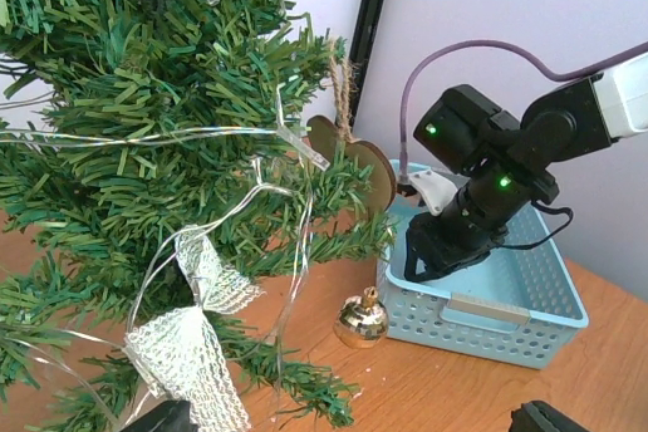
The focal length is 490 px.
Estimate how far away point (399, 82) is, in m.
0.925
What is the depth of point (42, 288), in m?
0.197
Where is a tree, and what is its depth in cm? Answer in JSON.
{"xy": [118, 29], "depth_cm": 15.6}
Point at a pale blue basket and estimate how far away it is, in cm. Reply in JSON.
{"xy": [511, 308], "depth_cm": 47.5}
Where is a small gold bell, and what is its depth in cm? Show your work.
Location: (361, 324)
Edge pixels: (338, 335), (385, 308)
Apparent span = sqrt((385 - 338)**2 + (335 - 308)**2) = 54 px
True span ~ 3.7 cm
Depth = focal length * true span / apparent span = 490 * 3.7 / 54 = 33.6 cm
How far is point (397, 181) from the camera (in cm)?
56.3
